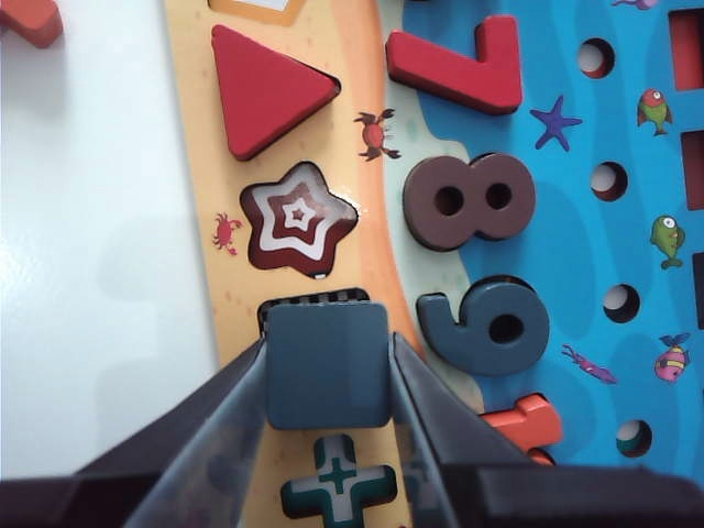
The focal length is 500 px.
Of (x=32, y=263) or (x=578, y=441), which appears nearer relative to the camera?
(x=32, y=263)

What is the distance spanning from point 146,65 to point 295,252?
0.07m

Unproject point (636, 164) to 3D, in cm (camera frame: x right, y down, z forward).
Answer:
(8.7, -3.1, 15.8)

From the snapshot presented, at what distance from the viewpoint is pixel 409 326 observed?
0.15 metres

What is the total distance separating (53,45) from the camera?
13.6cm

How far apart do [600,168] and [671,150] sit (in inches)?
0.91

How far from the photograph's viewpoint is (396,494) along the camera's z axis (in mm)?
72

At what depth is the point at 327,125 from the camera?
14.7 cm

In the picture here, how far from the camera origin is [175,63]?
142 millimetres

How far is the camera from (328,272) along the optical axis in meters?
0.15

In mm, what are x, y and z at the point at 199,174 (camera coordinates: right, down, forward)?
(-46, -25, 145)

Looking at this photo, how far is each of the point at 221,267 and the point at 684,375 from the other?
0.498ft

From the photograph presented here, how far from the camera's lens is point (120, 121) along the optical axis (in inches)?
5.60

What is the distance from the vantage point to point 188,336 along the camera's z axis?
0.15 m

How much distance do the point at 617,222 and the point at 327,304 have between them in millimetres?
97

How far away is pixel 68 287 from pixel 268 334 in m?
0.06

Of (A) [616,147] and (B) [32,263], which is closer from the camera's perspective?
(B) [32,263]

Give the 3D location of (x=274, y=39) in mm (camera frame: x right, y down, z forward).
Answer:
(-24, -64, 145)

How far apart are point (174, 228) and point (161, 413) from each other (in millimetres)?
55

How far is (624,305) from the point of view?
0.16 meters

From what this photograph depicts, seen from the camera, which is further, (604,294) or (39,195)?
(604,294)
